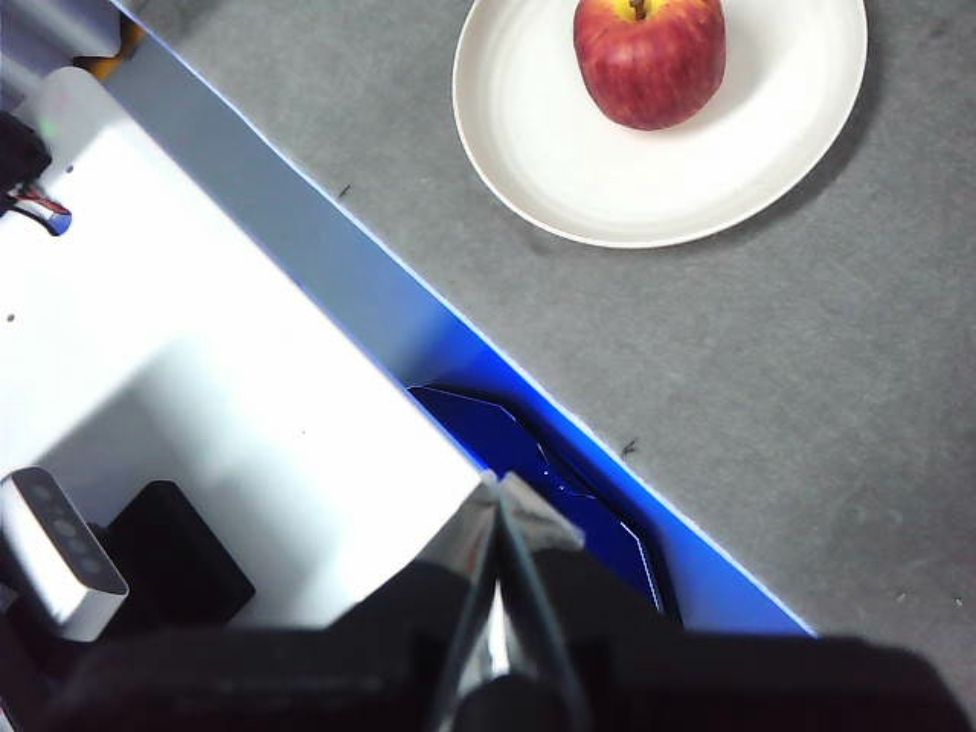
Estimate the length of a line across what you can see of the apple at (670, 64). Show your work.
Physical size ≈ 6.6 cm
Edges: (580, 64), (725, 64)
Size in the image = 725 − 580 = 145 px
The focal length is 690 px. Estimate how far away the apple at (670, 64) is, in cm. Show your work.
Distance from the camera = focal length × physical size ÷ size in the image = 690 × 6.6 ÷ 145 = 31.4 cm
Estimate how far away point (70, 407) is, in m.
0.424
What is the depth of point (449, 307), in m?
0.373
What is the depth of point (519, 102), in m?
0.385
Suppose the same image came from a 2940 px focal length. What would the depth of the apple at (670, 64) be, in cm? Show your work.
Distance from the camera = focal length × physical size ÷ size in the image = 2940 × 6.6 ÷ 145 = 133.8 cm
